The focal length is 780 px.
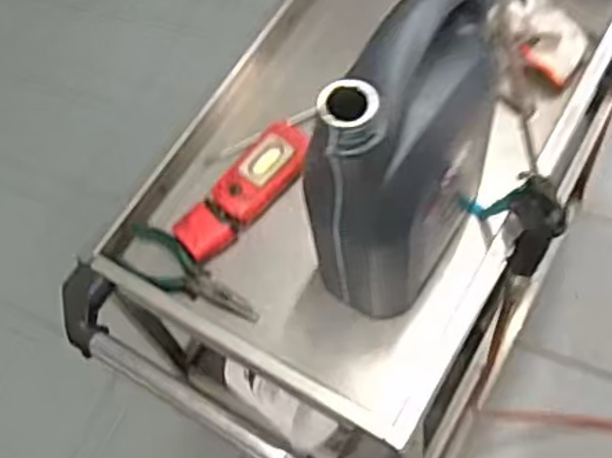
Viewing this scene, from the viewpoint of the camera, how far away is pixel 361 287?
68.6cm

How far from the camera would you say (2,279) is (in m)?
1.971

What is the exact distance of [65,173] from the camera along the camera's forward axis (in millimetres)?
2006

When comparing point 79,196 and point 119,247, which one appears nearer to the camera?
point 119,247

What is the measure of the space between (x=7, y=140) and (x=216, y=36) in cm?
62.0

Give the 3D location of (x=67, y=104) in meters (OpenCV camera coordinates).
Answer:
(-0.642, -0.336, 2.066)

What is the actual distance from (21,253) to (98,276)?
137.5cm

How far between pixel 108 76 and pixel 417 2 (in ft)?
5.486

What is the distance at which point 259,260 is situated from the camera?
78.3 centimetres

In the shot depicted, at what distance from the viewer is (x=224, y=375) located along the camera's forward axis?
38.90 inches

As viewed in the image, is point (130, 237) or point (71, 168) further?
point (71, 168)

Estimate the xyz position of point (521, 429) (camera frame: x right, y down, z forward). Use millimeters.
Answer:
(383, 356, 1416)

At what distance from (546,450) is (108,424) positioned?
81.7cm

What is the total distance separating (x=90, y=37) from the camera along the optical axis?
2157 mm

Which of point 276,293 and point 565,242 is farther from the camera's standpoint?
point 565,242

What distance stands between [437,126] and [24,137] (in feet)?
5.607

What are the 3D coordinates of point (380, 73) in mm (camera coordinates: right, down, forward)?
(51, -106, 528)

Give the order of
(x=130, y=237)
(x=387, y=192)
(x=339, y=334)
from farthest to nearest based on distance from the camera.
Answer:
1. (x=130, y=237)
2. (x=339, y=334)
3. (x=387, y=192)

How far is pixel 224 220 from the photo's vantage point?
2.565 feet

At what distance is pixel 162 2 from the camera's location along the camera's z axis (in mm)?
2121

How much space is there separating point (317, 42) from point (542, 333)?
2.722ft

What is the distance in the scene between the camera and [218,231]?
2.547ft

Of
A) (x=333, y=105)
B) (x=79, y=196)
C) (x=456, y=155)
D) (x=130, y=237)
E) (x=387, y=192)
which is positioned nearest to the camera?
(x=333, y=105)
